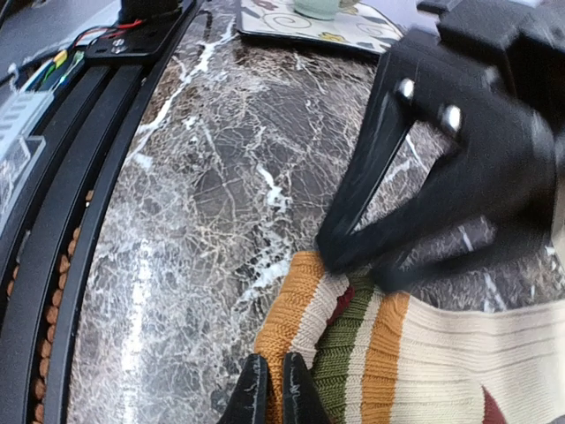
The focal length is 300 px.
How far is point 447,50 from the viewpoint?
69 millimetres

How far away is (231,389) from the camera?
100mm

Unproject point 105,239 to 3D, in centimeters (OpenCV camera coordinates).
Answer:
(-7.8, 1.3, 12.5)

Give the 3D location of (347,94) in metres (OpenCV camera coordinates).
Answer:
(0.059, -0.095, 0.228)

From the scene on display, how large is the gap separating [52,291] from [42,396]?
1.89 inches

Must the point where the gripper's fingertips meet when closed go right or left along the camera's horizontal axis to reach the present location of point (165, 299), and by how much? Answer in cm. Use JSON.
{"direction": "left", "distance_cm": 4.5}

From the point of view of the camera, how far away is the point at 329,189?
164mm

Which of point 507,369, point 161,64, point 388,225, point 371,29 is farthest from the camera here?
point 371,29

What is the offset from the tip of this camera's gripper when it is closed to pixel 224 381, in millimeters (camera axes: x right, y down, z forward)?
(-19, 12, 8)

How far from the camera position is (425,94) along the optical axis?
7.0 centimetres

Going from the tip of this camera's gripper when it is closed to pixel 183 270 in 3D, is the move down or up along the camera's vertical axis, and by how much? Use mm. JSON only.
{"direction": "up", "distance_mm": 27}

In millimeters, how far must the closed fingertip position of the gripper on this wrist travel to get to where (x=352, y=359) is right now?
29

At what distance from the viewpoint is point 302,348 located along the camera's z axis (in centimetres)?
9.2

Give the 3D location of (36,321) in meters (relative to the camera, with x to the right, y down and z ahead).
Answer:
(-0.102, 0.047, 0.096)

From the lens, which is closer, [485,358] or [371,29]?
[485,358]

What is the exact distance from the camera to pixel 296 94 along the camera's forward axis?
0.702ft

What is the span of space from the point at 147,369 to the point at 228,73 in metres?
0.207

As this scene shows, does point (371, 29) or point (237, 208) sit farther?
point (371, 29)

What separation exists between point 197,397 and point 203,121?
15.2 centimetres

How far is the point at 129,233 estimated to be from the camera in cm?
12.9

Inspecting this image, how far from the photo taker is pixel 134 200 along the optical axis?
0.459ft

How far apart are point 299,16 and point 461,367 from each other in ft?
1.200

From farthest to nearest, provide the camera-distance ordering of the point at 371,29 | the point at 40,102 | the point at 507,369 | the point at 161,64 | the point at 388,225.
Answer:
the point at 371,29, the point at 161,64, the point at 40,102, the point at 507,369, the point at 388,225

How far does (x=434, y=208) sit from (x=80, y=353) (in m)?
0.132

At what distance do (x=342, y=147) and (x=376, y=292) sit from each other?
0.334ft

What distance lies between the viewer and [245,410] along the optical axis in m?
0.062

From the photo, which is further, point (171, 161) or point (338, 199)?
point (171, 161)
